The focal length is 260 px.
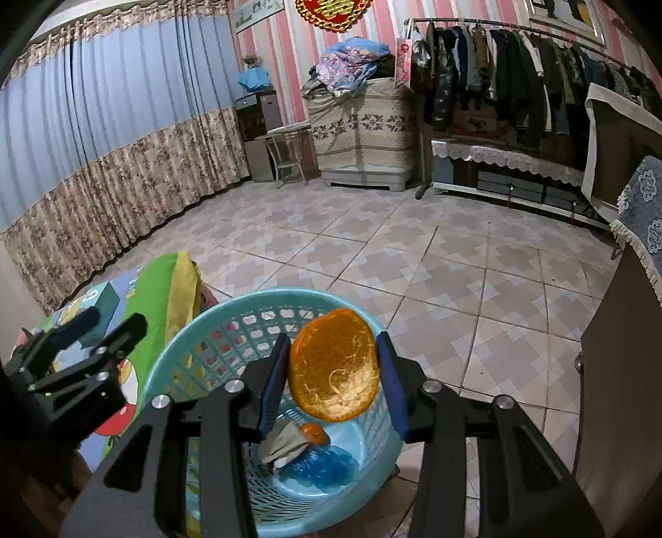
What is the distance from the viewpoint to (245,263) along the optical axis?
4.309ft

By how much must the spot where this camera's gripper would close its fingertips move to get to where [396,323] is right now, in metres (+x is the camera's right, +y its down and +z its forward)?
(0.225, 0.141, 0.723)

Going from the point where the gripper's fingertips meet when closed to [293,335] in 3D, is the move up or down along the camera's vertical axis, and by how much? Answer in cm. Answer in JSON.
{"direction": "down", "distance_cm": 4.1}

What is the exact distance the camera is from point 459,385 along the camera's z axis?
61.8 cm

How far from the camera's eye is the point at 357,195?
1.86 meters

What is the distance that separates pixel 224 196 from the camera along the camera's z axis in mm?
2493

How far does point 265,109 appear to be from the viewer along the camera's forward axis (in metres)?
2.21

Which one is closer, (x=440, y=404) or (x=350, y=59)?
(x=440, y=404)

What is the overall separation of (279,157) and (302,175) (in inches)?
14.91

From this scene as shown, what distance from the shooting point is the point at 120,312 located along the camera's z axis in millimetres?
320

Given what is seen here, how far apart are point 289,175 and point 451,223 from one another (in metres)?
1.76

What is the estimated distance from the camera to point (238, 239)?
1.56 meters

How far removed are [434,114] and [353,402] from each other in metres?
1.65

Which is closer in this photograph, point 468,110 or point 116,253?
point 468,110

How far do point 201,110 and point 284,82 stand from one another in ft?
3.07

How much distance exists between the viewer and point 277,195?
7.115ft

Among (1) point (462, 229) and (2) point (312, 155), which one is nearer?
(1) point (462, 229)

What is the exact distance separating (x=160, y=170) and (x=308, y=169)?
1.54 m

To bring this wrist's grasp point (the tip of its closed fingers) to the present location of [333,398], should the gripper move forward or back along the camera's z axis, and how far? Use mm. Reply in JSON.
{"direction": "back", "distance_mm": 29}

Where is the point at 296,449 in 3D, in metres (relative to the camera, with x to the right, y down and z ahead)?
(-0.050, 0.249, 0.293)

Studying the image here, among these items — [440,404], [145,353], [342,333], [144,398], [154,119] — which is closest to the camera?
[440,404]

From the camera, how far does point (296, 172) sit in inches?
94.29

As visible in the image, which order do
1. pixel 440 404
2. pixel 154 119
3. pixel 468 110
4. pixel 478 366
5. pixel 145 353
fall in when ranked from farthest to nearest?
pixel 154 119 > pixel 468 110 > pixel 478 366 > pixel 145 353 > pixel 440 404

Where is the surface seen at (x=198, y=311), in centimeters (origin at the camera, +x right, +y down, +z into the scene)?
(-24.8, 7.5, 42.6)

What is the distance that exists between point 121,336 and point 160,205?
2643mm

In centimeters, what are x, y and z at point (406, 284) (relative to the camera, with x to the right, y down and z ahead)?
(29.9, 5.3, 99.8)

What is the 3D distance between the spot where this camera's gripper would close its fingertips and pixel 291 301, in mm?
157
